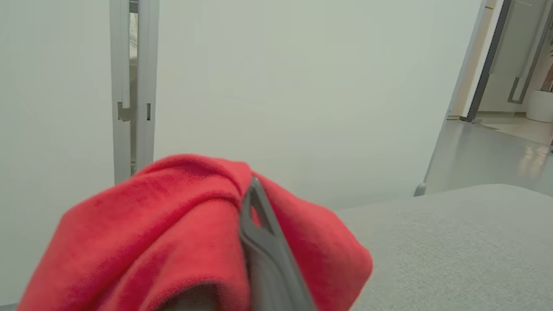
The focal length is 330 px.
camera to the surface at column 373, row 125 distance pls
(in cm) 100.0 cm
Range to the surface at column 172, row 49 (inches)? 24.5 in
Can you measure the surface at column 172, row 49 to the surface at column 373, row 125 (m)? 0.615 m
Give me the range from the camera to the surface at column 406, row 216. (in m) 0.647 m
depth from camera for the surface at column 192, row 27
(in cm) 63.0 cm
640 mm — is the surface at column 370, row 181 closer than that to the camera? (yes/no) No
